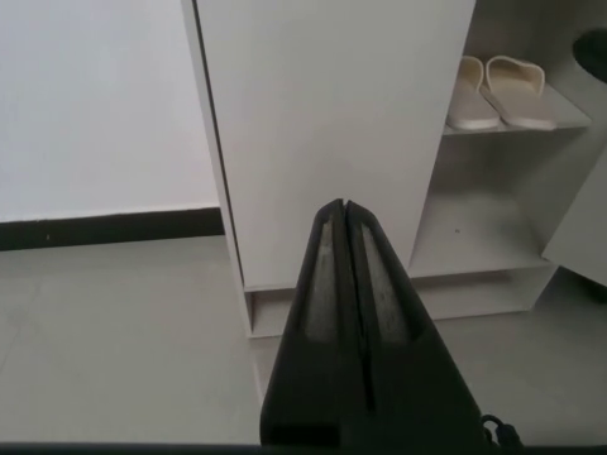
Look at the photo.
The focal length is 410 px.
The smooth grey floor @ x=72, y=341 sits 749mm from the camera.
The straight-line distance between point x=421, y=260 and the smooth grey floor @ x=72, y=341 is 635mm.
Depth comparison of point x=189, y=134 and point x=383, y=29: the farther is point x=189, y=134.
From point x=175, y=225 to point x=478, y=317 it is 644mm.
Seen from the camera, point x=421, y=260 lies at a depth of 688mm.
